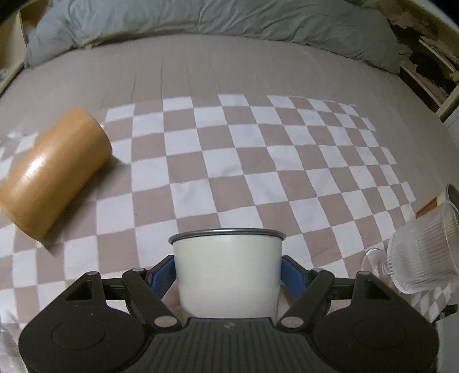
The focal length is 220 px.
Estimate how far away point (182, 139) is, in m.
0.237
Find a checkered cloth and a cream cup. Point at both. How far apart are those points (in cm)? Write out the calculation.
Checkered cloth: at (229, 160), depth ≈ 23.4 cm
Cream cup: at (228, 272), depth ≈ 10.6 cm
Gap in the image plane ≈ 8.6 cm
Depth gap = 23.4 - 10.6 = 12.8 cm
Distance = √(gap in the image plane² + depth gap²) = √(8.6² + 12.8²) = 15.4 cm
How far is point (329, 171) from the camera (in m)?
0.257
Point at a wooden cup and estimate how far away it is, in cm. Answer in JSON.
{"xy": [54, 175], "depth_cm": 13.7}
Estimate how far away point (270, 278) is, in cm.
11.6
